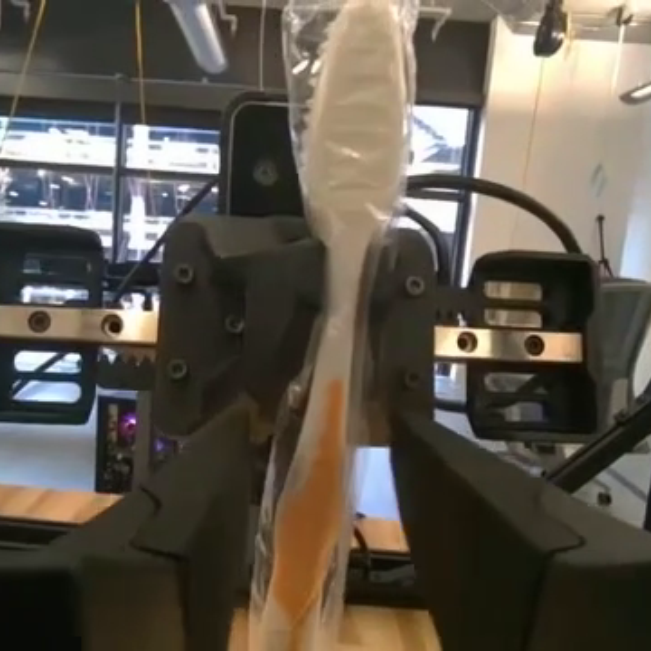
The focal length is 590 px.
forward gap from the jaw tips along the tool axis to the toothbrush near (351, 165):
1.0 cm
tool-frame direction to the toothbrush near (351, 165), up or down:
up
